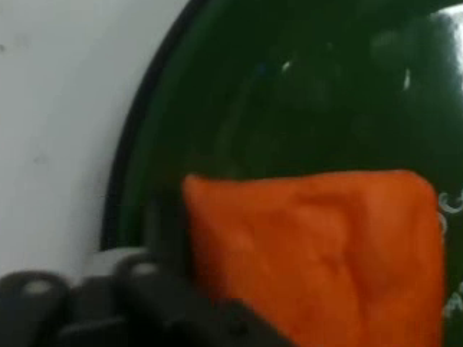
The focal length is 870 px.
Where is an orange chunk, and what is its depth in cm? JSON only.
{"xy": [314, 261], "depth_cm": 16.6}
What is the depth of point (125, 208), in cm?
21.1
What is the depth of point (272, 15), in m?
0.227
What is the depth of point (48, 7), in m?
0.252
